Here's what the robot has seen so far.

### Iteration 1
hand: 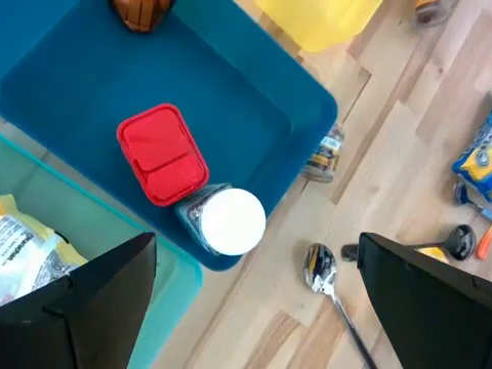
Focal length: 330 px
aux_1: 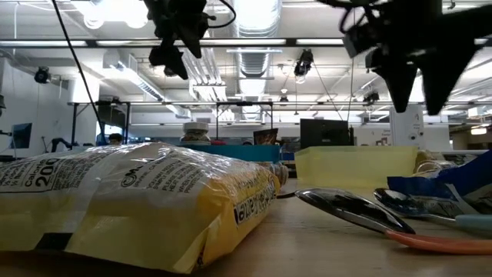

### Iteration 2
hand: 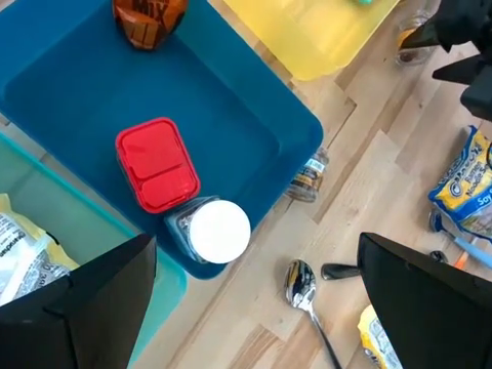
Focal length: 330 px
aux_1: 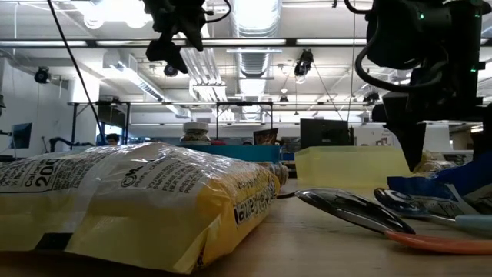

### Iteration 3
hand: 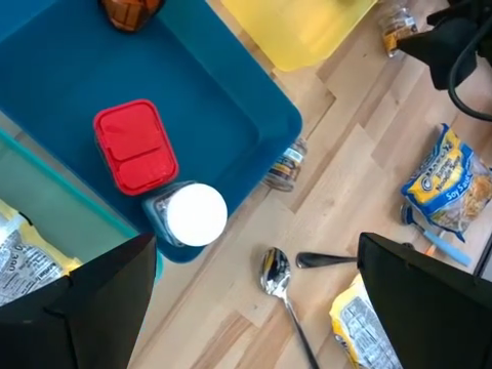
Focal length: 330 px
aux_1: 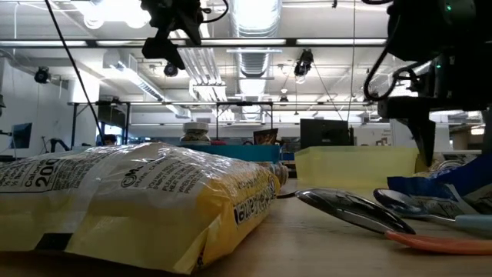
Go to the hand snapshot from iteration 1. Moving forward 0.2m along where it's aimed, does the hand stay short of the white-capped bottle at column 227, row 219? No
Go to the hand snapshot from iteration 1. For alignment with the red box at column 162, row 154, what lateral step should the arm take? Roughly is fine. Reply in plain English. Lining my fingers up with the red box at column 162, row 154 takes a sideways move of 0.06m to the left.
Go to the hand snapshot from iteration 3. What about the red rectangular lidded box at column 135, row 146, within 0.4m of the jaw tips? Yes
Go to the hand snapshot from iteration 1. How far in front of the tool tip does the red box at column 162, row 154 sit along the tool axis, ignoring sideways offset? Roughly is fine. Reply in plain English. Counting only the direction the gripper points, the red box at column 162, row 154 is ahead of the jaw tips by 0.13m.
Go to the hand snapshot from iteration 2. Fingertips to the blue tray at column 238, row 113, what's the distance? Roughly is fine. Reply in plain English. Straight-line range from the fingertips to the blue tray at column 238, row 113: 0.27m.
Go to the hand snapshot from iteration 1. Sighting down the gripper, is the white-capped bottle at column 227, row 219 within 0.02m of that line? No
